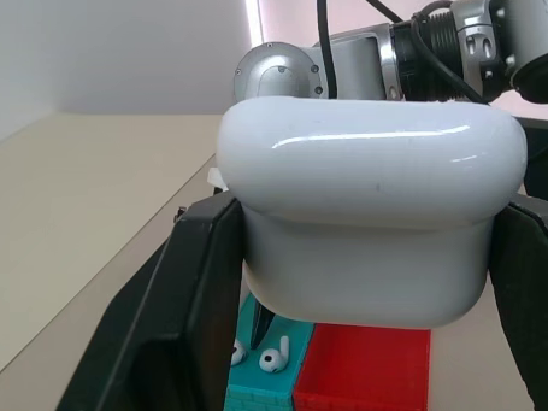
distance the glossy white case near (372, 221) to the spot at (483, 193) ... 1.9 cm.
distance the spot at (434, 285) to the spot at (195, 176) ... 53.3 cm.
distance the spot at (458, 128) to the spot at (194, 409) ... 5.9 cm.
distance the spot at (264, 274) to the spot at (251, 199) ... 2.1 cm.
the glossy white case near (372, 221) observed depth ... 8.1 cm.
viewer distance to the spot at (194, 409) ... 7.0 cm.
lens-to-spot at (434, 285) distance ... 9.1 cm.
